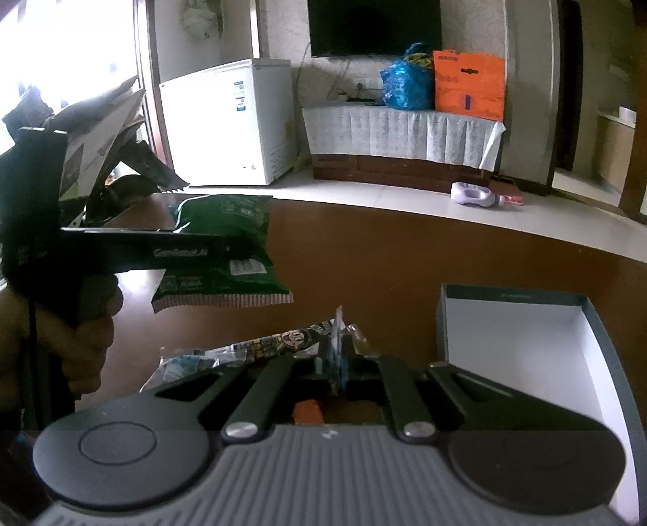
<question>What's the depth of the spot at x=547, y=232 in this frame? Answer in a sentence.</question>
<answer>From where the picture was taken, the spot at x=547, y=232 is about 1.49 m away.</answer>
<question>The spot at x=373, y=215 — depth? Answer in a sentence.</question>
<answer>Relative to the camera, the spot at x=373, y=215 sits at a depth of 0.54 m.</answer>
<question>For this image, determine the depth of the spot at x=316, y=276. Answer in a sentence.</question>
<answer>The estimated depth of the spot at x=316, y=276 from the camera is 0.40 m.</answer>
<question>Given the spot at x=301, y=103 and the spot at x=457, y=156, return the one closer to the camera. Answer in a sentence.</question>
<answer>Between the spot at x=457, y=156 and the spot at x=301, y=103, the nearer to the camera turns out to be the spot at x=457, y=156.</answer>
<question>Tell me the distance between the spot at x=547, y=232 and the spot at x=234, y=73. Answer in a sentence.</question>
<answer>As the crow flies, the spot at x=547, y=232 to the spot at x=234, y=73 is 2.29 m.</answer>
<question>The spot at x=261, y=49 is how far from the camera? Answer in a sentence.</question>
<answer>From the viewpoint of this photo, the spot at x=261, y=49 is 2.20 m away.</answer>
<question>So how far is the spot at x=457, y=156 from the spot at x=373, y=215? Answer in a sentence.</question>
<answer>The vector from the spot at x=457, y=156 to the spot at x=373, y=215 has a length of 1.54 m.</answer>
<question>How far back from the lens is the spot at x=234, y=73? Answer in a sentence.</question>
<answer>The image puts the spot at x=234, y=73 at a depth of 1.71 m.</answer>
